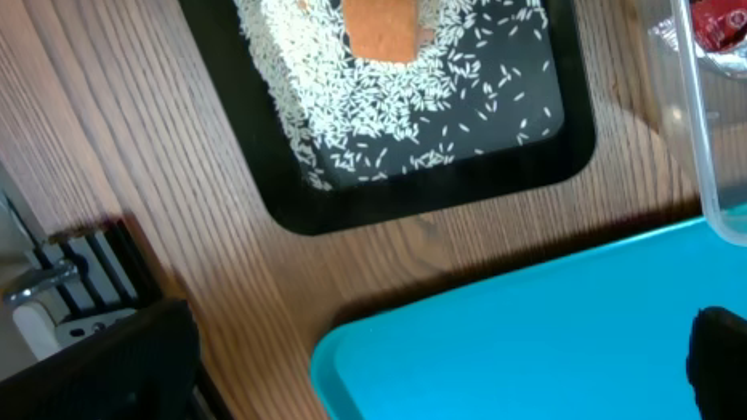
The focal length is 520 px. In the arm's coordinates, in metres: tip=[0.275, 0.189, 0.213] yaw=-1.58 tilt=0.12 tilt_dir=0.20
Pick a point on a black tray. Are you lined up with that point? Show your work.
Black tray: pixel (311, 212)
Going straight down, the gripper lands at: (452, 75)
Error right in the picture ≈ -0.083 m
Error up in the picture ≈ -0.083 m
Picture right, in the arm's axes = (cos(yaw), sin(yaw)) = (cos(-1.58), sin(-1.58)) = (-0.009, -1.000)
Picture up, in the arm's axes = (-sin(yaw), cos(yaw)) = (1.000, -0.009)
Move = error right × picture right + error up × picture up = -0.083 × (-0.009, -1.000) + (-0.083) × (1.000, -0.009) = (-0.082, 0.084) m
Target = tip + move = (0.275, 0.189) + (-0.082, 0.084) = (0.193, 0.273) m
Length of the move = √((-0.082)² + 0.084²) = 0.117 m
Lined up (within 0.02 m)? 0.117 ≥ 0.02, so no
